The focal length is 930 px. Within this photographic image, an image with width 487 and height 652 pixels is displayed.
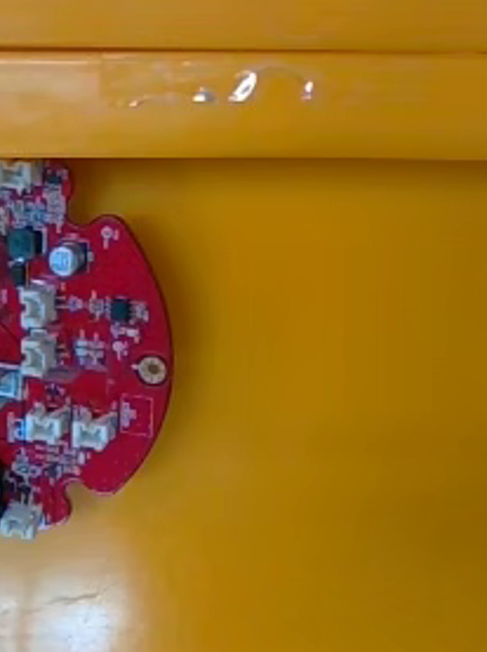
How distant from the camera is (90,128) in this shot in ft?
0.452

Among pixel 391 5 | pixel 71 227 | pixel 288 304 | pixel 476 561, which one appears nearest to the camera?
pixel 391 5

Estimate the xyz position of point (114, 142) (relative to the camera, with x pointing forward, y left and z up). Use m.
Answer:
(0.138, 0.019, 0.027)

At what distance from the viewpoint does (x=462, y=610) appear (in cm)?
24.5

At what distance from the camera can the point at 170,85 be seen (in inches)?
5.35

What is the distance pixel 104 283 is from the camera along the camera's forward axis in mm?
198

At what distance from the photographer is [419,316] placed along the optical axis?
21.7 centimetres

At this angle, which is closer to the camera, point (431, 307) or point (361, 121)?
point (361, 121)

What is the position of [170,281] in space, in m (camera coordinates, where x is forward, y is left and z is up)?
(0.213, 0.017, 0.010)

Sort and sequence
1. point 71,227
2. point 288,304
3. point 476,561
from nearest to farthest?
point 71,227
point 288,304
point 476,561

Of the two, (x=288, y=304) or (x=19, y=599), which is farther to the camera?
(x=19, y=599)

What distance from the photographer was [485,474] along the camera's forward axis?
0.759 feet

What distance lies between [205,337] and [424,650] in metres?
0.109

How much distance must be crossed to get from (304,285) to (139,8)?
93 mm

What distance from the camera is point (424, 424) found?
0.226 m

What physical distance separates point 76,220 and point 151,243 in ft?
0.057

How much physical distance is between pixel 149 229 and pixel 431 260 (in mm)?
64

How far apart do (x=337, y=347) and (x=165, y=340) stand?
43mm

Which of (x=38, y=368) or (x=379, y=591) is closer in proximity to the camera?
(x=38, y=368)

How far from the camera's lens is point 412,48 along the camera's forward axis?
135 millimetres

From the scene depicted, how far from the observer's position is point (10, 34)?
13.3 cm

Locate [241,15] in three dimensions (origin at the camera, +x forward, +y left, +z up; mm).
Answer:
(133, 0, 44)

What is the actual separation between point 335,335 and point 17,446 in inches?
3.08
